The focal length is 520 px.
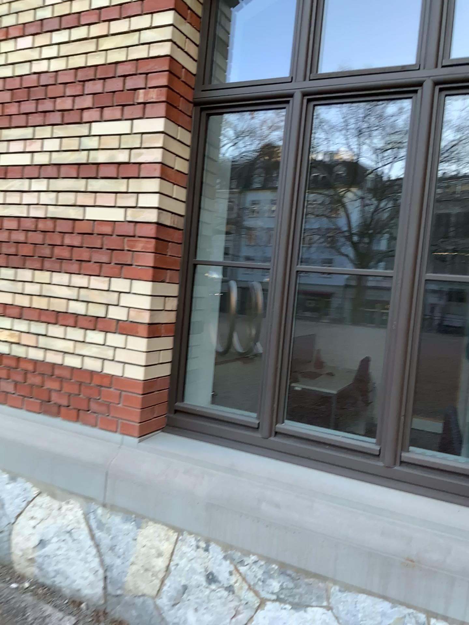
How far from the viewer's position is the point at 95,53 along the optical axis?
263 centimetres

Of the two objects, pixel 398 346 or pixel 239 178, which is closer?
pixel 398 346

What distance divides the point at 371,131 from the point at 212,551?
2.94m

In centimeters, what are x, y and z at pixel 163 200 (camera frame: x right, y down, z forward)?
(-34, -52, 254)

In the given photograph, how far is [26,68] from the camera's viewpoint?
2828mm

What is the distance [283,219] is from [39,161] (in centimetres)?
140

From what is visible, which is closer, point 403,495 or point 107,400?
point 403,495

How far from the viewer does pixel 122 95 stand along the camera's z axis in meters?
2.57

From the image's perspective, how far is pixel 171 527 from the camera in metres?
2.30

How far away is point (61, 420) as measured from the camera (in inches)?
109

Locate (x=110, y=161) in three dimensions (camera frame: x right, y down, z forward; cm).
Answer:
(-62, -73, 261)

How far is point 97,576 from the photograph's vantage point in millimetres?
2521

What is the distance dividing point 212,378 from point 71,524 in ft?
3.75

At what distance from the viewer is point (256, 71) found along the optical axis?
4.20m

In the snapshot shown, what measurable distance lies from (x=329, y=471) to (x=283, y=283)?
0.87m

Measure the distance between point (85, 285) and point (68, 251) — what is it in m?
0.21

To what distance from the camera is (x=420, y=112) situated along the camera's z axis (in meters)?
2.17

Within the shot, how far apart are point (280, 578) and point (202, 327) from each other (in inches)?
57.0

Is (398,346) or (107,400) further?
(107,400)

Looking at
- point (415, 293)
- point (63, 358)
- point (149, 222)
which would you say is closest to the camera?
point (415, 293)

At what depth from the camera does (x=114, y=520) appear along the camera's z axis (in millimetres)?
2447

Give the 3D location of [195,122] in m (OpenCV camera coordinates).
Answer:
(-0.19, -0.93, 2.62)

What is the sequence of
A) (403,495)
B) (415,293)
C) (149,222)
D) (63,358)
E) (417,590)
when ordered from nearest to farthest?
1. (417,590)
2. (403,495)
3. (415,293)
4. (149,222)
5. (63,358)
